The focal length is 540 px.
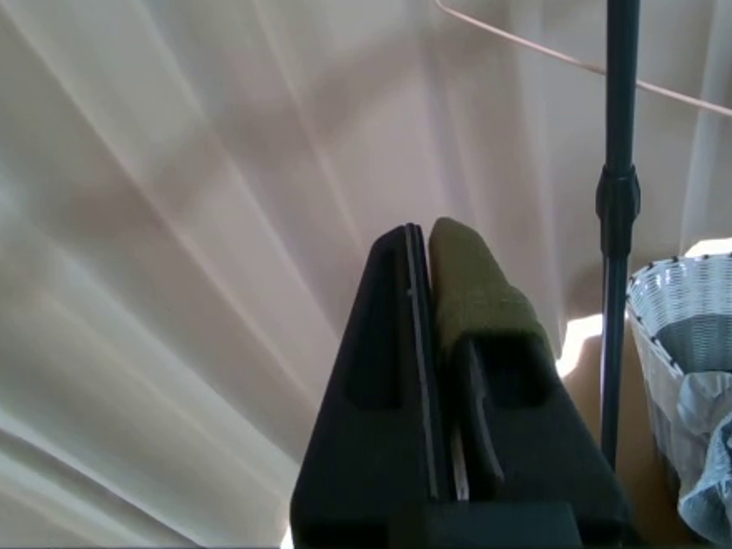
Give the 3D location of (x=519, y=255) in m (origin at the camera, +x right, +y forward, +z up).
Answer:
(0.266, 0.918, 0.034)

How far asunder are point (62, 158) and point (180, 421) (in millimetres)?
423

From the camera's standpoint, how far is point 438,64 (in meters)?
0.618

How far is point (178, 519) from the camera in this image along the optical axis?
0.848 m

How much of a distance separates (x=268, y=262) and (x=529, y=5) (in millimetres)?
449

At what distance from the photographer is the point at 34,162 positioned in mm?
478

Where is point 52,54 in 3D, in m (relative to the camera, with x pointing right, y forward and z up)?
(-0.261, 0.450, 0.184)

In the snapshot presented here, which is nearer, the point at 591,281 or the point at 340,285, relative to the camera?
the point at 340,285

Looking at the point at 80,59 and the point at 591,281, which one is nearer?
the point at 80,59

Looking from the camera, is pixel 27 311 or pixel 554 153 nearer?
pixel 27 311

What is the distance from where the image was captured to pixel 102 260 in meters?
0.552

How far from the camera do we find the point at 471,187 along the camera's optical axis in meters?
0.772

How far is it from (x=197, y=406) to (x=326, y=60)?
0.486 m

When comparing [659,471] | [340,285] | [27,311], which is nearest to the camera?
[27,311]

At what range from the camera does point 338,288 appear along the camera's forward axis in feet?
2.461

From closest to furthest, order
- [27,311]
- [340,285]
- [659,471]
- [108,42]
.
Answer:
[108,42] → [27,311] → [340,285] → [659,471]

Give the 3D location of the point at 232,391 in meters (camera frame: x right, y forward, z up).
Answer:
(-0.183, 0.746, -0.161)

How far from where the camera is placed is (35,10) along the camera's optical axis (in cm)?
42.7

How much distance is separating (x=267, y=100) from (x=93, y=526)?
0.664 m

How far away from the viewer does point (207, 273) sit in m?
0.648

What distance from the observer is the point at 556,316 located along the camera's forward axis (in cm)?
108.9

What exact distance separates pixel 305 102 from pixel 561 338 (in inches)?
32.43

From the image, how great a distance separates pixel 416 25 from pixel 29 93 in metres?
0.377
